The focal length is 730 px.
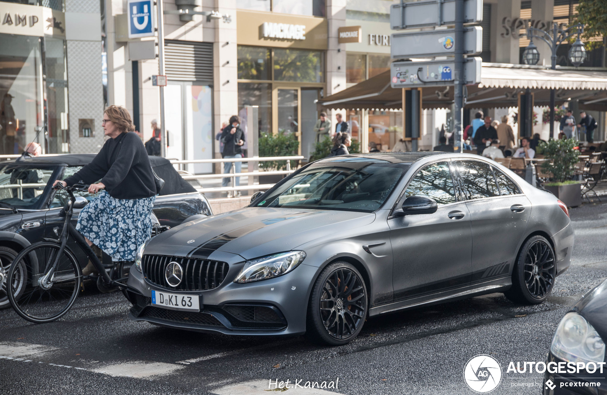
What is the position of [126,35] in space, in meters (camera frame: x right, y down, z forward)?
(-4.83, -4.41, 19.86)

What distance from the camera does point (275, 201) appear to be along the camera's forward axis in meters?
6.28

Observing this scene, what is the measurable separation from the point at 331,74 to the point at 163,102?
10772mm

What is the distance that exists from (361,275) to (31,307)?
300 centimetres

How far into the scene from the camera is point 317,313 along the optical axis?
5.00m

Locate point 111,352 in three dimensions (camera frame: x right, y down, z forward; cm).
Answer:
(-139, 112, 526)

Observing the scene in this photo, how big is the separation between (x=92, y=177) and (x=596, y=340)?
190 inches

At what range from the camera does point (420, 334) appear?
18.4ft

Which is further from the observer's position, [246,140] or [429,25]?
[246,140]

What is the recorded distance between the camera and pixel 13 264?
5.86m

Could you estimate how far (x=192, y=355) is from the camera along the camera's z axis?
5.12 meters

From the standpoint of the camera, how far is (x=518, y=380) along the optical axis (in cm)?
448

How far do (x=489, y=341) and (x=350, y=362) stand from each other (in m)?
1.19

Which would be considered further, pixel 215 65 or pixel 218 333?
pixel 215 65

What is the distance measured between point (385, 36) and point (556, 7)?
46.0 ft

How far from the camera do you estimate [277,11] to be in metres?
24.5

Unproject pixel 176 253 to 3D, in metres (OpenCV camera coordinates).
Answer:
(-0.90, 0.39, 5.17)

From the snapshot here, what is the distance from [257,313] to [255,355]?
0.36 meters

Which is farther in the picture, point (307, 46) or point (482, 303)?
point (307, 46)

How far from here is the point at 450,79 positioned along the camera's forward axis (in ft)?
39.6

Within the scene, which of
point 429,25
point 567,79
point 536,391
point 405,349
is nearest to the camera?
point 536,391

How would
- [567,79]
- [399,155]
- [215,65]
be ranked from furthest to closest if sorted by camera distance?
[215,65]
[567,79]
[399,155]

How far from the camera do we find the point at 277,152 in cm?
1842
